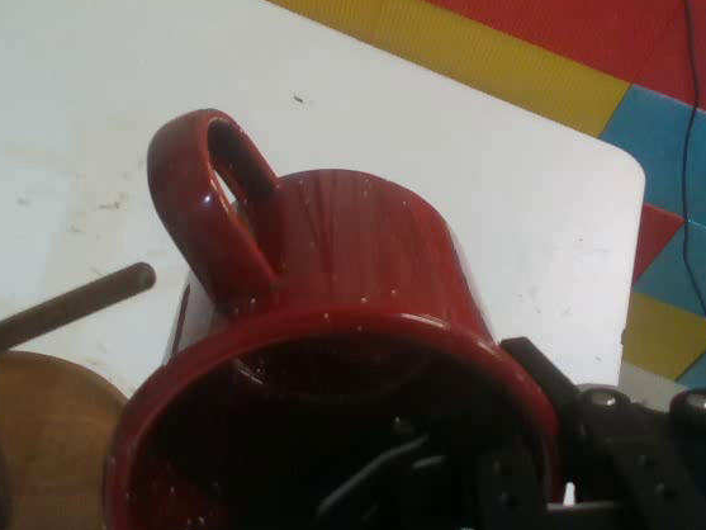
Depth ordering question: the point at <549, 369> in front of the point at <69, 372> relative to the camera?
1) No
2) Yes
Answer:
2)
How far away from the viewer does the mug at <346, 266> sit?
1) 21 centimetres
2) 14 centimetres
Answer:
2)
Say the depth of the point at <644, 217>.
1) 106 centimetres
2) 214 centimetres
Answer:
1)
